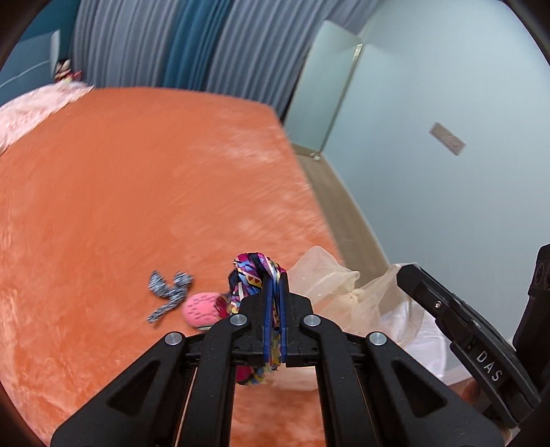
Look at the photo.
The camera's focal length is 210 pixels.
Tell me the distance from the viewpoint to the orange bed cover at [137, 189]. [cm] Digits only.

44.7

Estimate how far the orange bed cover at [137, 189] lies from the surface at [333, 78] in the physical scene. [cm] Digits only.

201.1

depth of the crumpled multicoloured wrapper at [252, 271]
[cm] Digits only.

11.7

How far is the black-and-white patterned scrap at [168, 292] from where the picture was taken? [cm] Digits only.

30.9

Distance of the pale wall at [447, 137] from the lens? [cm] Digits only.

83.9

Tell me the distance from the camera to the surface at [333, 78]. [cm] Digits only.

165.1

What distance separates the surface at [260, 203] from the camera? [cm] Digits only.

56.0

